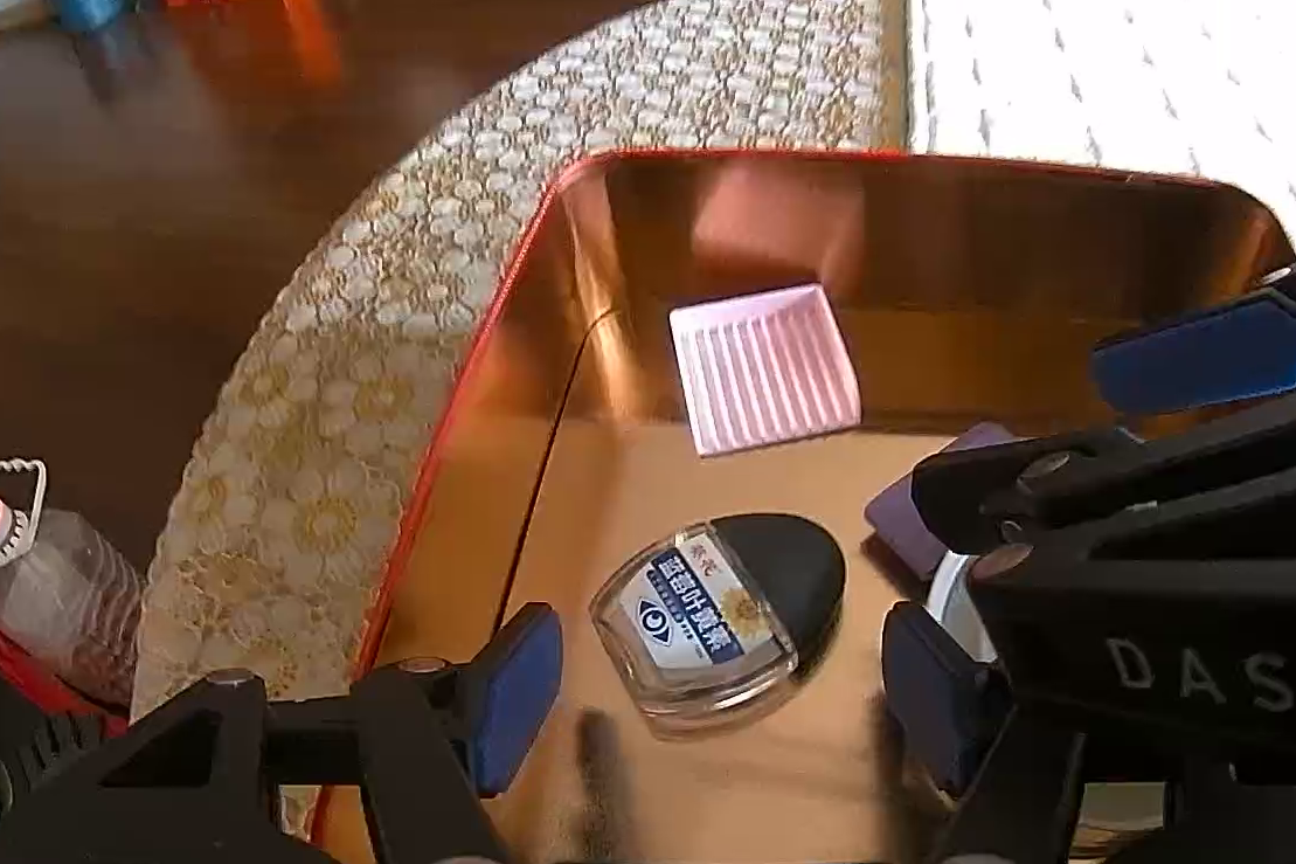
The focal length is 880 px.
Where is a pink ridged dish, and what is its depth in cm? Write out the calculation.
Position in the image: (763, 371)
Endpoints: (680, 386), (849, 352)
Apparent span = sqrt((849 - 680)^2 + (386 - 352)^2) = 172 px
Physical span: about 4.5 cm
Distance from the camera = focal length * physical span / apparent span = 880 * 4.5 / 172 = 23.0 cm
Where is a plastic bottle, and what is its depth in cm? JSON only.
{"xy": [50, 569], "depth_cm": 57.1}
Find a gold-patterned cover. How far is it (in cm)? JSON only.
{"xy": [617, 102], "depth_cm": 35.0}
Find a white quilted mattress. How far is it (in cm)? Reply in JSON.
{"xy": [1178, 55], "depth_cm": 35.4}
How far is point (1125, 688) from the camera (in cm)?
7.2
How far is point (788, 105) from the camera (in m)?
0.34
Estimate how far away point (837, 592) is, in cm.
18.2
